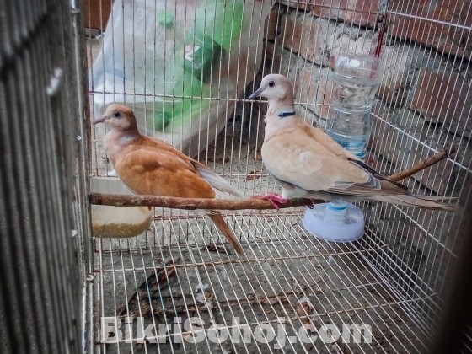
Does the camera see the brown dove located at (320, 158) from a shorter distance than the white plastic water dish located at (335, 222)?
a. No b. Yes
b. Yes
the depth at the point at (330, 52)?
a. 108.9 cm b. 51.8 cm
a. 108.9 cm
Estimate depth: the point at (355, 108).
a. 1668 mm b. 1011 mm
b. 1011 mm
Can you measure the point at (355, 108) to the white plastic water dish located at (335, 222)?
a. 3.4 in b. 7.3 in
b. 7.3 in
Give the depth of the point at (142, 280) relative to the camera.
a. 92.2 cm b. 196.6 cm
a. 92.2 cm
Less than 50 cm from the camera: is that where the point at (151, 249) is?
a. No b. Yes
a. No
